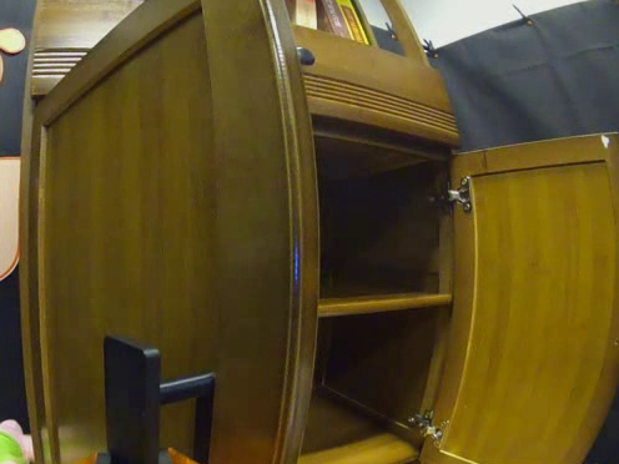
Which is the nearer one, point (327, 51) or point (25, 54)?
point (327, 51)

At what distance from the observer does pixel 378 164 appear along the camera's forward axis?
630mm

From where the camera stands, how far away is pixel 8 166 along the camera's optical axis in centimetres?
63.6

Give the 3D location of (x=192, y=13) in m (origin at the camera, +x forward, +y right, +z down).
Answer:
(0.164, -0.042, -0.122)

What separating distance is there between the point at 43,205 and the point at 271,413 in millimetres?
303

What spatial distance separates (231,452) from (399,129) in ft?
1.546

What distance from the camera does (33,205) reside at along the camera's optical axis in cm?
29.9

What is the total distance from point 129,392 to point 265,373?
0.049 meters

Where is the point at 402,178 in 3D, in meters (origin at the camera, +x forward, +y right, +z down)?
(0.671, 0.165, -0.101)

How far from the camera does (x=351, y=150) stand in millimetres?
538

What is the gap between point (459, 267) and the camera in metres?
0.560

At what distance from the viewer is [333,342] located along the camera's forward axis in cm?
86.2

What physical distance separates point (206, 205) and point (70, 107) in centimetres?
20.7

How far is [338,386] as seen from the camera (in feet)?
2.686

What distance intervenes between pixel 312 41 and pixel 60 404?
1.779ft

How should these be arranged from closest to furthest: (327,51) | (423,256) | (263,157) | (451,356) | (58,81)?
(263,157) < (58,81) < (327,51) < (451,356) < (423,256)

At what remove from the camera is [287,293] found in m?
0.130

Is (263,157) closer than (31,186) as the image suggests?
Yes

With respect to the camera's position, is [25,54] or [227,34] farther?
[25,54]

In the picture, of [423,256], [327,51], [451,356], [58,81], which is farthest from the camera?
[423,256]

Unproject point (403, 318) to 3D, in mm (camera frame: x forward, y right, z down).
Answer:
(669, 172, 157)

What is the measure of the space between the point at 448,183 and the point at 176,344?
51.8cm

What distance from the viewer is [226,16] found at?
0.149m
